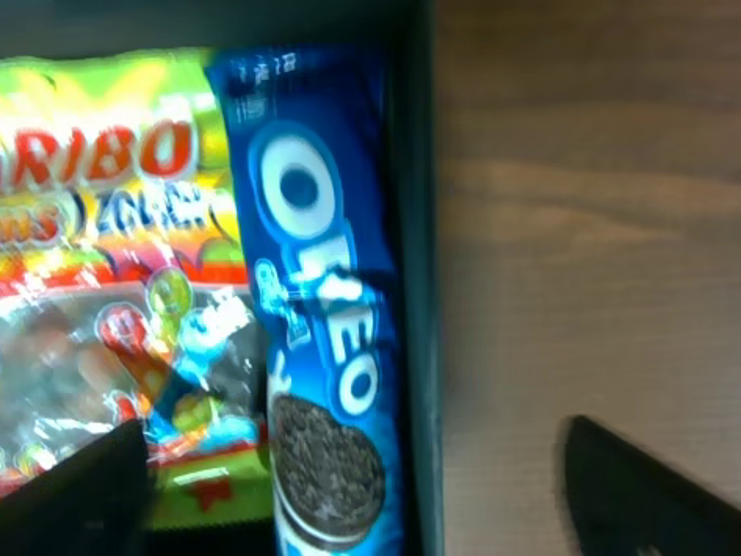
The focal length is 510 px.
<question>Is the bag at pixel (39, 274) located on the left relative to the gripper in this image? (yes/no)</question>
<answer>Yes.</answer>
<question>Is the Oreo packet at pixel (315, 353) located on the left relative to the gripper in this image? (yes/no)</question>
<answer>Yes.</answer>
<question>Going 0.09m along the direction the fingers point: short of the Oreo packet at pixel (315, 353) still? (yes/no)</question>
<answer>No.</answer>
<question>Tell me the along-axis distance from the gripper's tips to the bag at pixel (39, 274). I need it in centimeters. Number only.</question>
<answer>8.3</answer>
